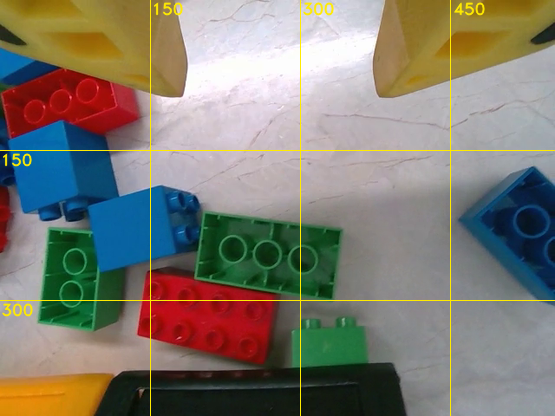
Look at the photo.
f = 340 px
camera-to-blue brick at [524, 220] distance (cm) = 14.4
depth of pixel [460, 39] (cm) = 7.1
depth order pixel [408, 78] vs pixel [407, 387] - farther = pixel [407, 387]
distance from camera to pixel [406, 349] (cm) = 15.9
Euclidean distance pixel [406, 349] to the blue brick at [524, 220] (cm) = 7.8
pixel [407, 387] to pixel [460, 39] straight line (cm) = 15.0
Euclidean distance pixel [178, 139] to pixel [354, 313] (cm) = 12.9
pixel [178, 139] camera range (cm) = 18.5
